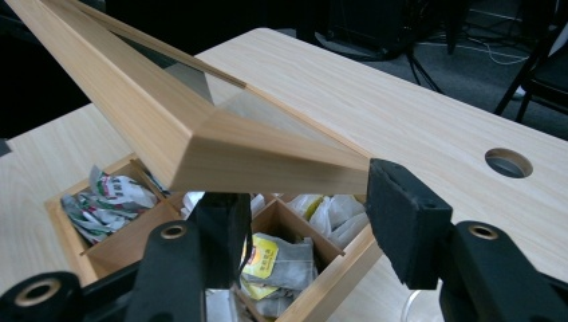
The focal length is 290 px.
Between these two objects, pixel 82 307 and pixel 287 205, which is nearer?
pixel 82 307

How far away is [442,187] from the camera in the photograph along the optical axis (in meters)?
0.332

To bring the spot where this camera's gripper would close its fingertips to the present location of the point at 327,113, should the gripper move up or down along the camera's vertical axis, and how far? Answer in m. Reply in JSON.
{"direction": "up", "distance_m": 0.077}

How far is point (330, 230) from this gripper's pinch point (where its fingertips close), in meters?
0.125

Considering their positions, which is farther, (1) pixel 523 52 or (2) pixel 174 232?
(1) pixel 523 52

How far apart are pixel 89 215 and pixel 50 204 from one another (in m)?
0.041

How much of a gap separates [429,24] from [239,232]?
6.905 ft

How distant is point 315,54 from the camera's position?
564 mm

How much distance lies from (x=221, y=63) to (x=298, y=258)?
1.470 ft

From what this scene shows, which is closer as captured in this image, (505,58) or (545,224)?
(545,224)

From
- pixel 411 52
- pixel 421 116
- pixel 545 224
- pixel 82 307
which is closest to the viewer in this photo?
pixel 82 307

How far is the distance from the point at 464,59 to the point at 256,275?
6.350 feet

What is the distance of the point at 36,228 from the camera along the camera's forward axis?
0.329 m

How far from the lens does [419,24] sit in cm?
177.8

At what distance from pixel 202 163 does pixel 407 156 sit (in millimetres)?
353

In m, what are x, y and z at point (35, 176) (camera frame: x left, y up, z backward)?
(0.332, -0.021, -0.387)

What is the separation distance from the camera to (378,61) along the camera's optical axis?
5.682ft

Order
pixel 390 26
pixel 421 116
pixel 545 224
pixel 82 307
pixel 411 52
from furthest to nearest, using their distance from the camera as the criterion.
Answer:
pixel 411 52 → pixel 390 26 → pixel 421 116 → pixel 545 224 → pixel 82 307

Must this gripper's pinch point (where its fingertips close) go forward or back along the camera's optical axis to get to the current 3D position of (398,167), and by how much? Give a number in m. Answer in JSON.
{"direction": "back", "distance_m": 0.020}

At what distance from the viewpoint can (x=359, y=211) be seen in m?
0.264

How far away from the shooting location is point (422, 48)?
180.4cm

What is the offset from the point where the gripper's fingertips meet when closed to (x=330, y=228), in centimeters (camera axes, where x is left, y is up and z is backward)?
(-2.7, -4.6, -11.3)

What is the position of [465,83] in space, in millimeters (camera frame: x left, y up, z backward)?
(-956, 403, -1519)

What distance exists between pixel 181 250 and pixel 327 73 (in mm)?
494

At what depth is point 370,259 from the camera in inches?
9.68

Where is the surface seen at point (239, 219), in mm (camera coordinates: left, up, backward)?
(12, -16, -79)

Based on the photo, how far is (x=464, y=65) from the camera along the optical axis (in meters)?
1.645
